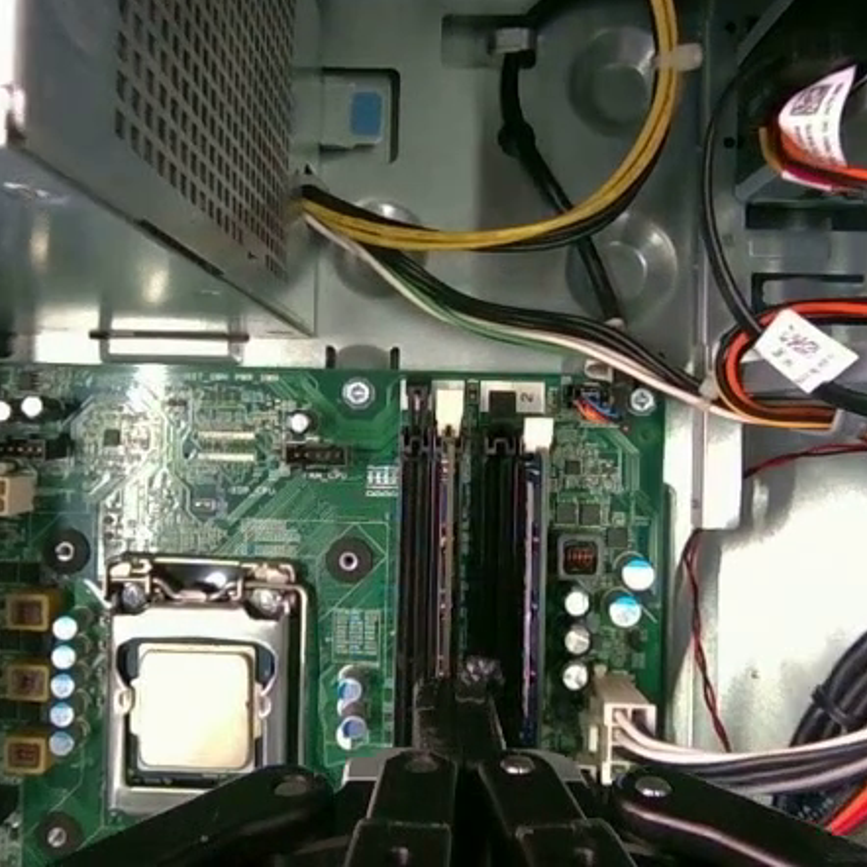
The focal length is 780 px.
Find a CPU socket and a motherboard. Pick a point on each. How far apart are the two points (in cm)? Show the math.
CPU socket: at (208, 632), depth ≈ 19.7 cm
Motherboard: at (87, 593), depth ≈ 20.3 cm
Difference across the image ≈ 3.5 cm
Depth difference = 20.3 - 19.7 = 0.6 cm
Straight-line distance = sqrt(difference across the image^2 + depth difference^2) = sqrt(3.5^2 + 0.6^2) = 3.6 cm
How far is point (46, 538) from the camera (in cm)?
20.4
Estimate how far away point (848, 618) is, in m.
0.212
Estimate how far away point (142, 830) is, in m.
0.090
